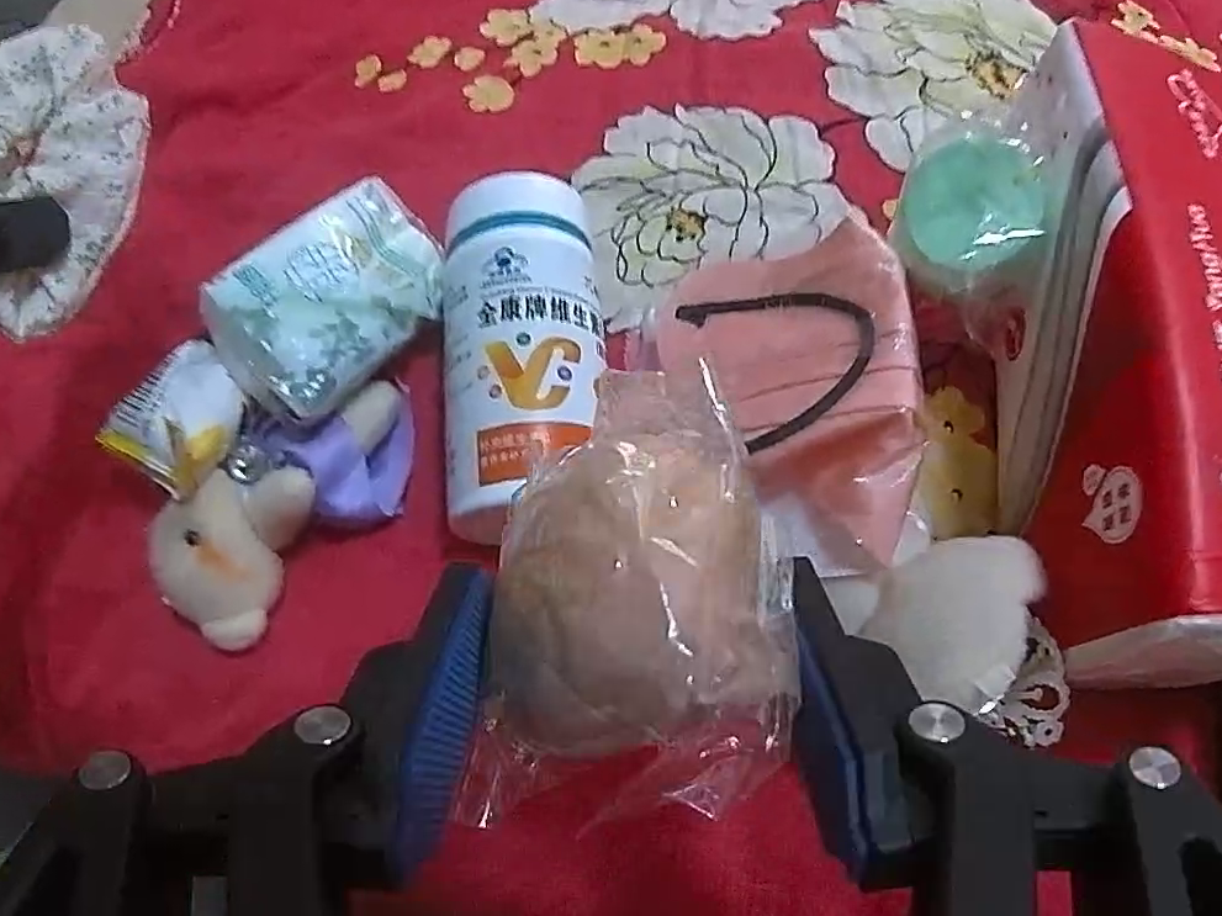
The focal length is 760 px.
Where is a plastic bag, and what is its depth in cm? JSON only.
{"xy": [643, 586], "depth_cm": 9.2}
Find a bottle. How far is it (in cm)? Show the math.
Pixel: (519, 296)
Edges: (444, 359), (604, 357)
Span in pixels = √((604 − 444)² + (359 − 357)²) = 160 px
True span ≈ 4.5 cm
Distance from the camera = focal length × true span ÷ span in pixels = 760 × 4.5 ÷ 160 = 21.4 cm
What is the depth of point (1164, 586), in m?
0.11
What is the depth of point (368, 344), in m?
0.22
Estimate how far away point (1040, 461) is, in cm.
17.1
